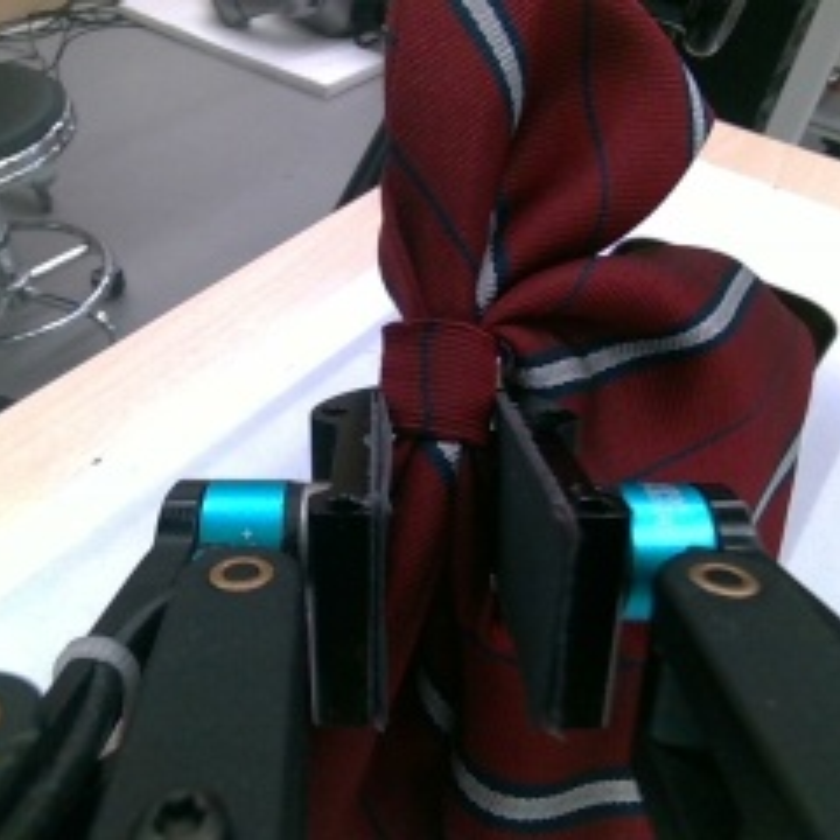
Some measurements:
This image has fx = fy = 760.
- the knot seen at (439, 376) real width: 14 mm
